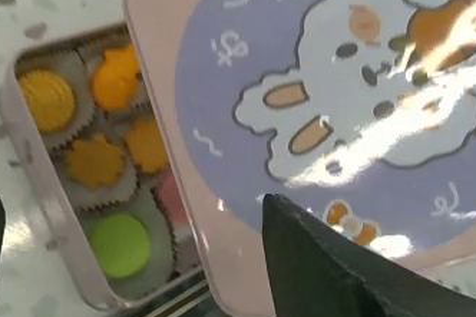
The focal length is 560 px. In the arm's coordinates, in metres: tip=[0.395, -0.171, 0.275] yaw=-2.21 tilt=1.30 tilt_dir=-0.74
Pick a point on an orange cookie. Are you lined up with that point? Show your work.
Orange cookie: pixel (96, 164)
Going straight down, the gripper lands at: (12, 304)
Error right in the image ≈ 0.044 m
Error up in the image ≈ 0.091 m
Image right, in the arm's axes = (cos(yaw), sin(yaw)) = (cos(-2.21), sin(-2.21)) = (-0.597, -0.803)
Image up, in the arm's axes = (-sin(yaw), cos(yaw)) = (0.803, -0.597)
Move = error right × image right + error up × image up = 0.044 × (-0.597, -0.803) + 0.091 × (0.803, -0.597) = (0.047, -0.090) m
Goal = tip + move = (0.395, -0.171) + (0.047, -0.090) = (0.442, -0.261) m
Length of the move = √(0.047² + (-0.090)²) = 0.102 m
Lined up (within 0.02 m)? 0.102 ≥ 0.02, so no
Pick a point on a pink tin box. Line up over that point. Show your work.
Pink tin box: pixel (334, 63)
Going straight down, the gripper lands at: (12, 304)
Error right in the image ≈ 0.110 m
Error up in the image ≈ 0.088 m
Image right, in the arm's axes = (cos(yaw), sin(yaw)) = (cos(-2.21), sin(-2.21)) = (-0.597, -0.803)
Image up, in the arm's axes = (-sin(yaw), cos(yaw)) = (0.803, -0.597)
Move = error right × image right + error up × image up = 0.110 × (-0.597, -0.803) + 0.088 × (0.803, -0.597) = (0.005, -0.141) m
Goal = tip + move = (0.395, -0.171) + (0.005, -0.141) = (0.400, -0.312) m
Length of the move = √(0.005² + (-0.141)²) = 0.141 m
Lined up to begin with (within 0.02 m)? 0.141 ≥ 0.02, so no
